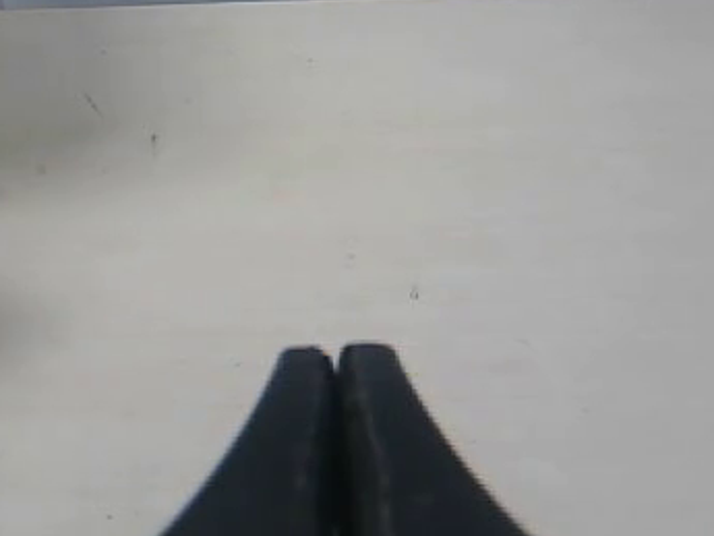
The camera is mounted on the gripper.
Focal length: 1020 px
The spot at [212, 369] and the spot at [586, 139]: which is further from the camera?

The spot at [586, 139]

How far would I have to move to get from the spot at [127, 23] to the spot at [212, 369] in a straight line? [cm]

32.2 centimetres

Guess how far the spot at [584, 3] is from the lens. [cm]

64.3 centimetres

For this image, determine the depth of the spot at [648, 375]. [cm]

38.7 centimetres

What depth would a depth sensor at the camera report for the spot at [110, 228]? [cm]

46.2 centimetres

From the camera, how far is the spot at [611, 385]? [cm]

38.4 centimetres

